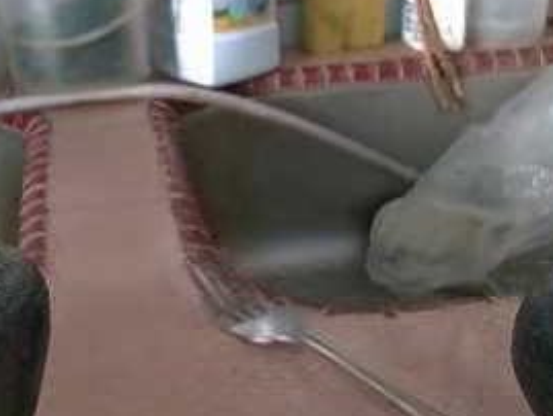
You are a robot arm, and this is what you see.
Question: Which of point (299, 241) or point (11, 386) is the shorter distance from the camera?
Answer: Point (11, 386).

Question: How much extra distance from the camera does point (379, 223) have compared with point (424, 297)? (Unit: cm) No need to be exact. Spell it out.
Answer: Nine centimetres.

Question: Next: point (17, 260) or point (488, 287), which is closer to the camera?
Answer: Point (17, 260).

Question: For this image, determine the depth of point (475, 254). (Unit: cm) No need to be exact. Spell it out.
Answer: Fifty-five centimetres.

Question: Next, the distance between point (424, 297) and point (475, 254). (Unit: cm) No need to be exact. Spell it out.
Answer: Four centimetres.

